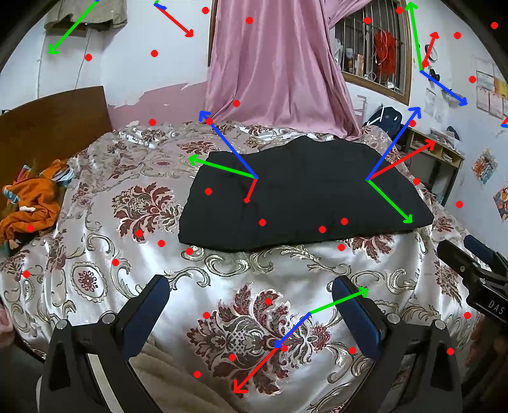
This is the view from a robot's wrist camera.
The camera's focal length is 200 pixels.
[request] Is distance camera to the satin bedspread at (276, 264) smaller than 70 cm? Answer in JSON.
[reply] {"result": true}
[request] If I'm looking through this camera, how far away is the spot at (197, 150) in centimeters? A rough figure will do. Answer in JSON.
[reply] {"result_cm": 62}
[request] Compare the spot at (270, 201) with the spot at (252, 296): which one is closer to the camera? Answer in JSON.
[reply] {"result": "spot at (252, 296)"}
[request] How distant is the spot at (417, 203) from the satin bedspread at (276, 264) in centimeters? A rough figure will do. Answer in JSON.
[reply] {"result_cm": 34}
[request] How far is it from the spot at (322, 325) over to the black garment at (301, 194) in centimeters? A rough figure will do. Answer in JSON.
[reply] {"result_cm": 21}
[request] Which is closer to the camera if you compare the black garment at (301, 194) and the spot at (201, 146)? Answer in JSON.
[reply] {"result": "black garment at (301, 194)"}
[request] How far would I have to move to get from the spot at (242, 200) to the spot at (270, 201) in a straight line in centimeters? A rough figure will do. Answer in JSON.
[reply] {"result_cm": 5}
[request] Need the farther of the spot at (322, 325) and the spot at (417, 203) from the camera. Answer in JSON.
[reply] {"result": "spot at (417, 203)"}
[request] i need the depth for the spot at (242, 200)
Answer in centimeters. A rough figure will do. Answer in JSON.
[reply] {"result_cm": 34}
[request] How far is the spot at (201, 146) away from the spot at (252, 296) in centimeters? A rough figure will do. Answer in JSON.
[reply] {"result_cm": 58}
